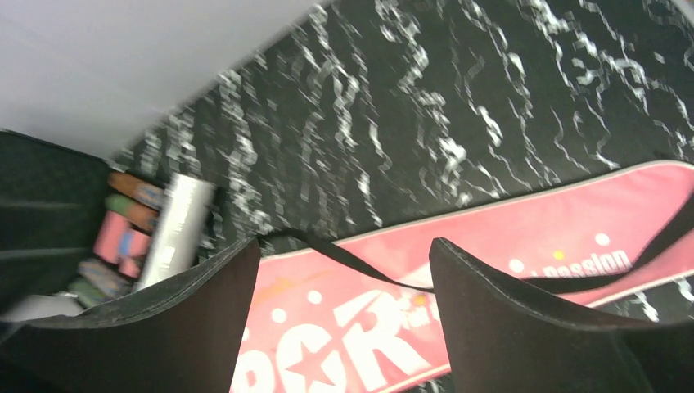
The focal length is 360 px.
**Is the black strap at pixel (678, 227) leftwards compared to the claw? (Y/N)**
N

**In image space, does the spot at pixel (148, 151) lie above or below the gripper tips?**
above

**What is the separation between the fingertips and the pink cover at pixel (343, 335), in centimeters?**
approx. 31.3 centimeters

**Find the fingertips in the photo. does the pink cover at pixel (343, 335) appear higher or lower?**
lower

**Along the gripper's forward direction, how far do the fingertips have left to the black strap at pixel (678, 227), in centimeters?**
approx. 9.8 centimeters

